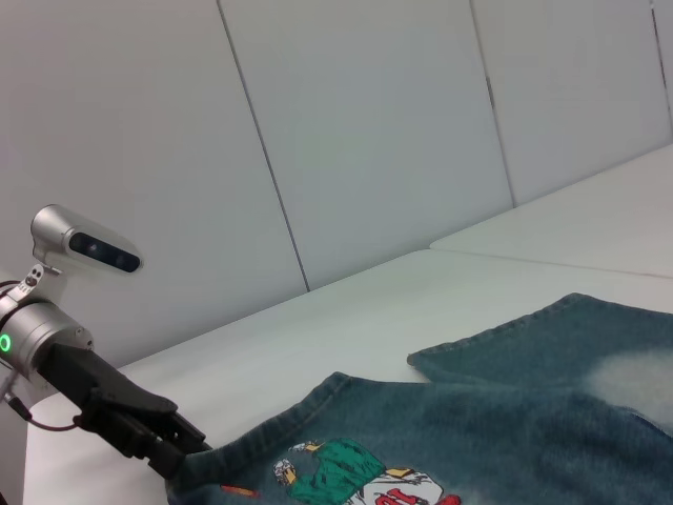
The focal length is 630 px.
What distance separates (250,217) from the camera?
917 mm

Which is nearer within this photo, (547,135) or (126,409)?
(126,409)

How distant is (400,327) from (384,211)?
0.34 metres

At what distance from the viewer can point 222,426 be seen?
577 millimetres

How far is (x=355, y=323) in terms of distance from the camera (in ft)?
2.44

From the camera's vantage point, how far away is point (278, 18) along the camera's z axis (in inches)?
34.97

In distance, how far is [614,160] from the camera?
1.16m

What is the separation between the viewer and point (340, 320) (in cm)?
77.5

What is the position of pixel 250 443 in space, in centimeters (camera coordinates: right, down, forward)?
(-7.1, 14.6, 49.3)

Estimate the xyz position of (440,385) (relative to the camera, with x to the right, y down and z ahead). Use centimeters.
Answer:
(7.2, 9.7, 47.1)

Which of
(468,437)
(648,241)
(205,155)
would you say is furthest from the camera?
(205,155)

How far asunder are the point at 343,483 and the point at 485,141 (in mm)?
747

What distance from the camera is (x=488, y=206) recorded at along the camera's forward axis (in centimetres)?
106.8

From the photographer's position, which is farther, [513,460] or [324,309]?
[324,309]

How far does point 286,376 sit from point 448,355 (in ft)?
0.57

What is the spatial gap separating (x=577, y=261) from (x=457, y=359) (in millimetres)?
251

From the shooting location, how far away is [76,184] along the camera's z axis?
823mm

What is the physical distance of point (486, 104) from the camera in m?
1.04

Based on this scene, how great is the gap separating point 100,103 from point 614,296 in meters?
0.65

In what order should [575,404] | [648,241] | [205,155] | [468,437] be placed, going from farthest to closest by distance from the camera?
1. [205,155]
2. [648,241]
3. [468,437]
4. [575,404]

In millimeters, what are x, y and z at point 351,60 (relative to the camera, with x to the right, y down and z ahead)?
(13, -285, 940)

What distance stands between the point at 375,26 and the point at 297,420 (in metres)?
0.64

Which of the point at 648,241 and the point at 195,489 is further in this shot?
the point at 648,241
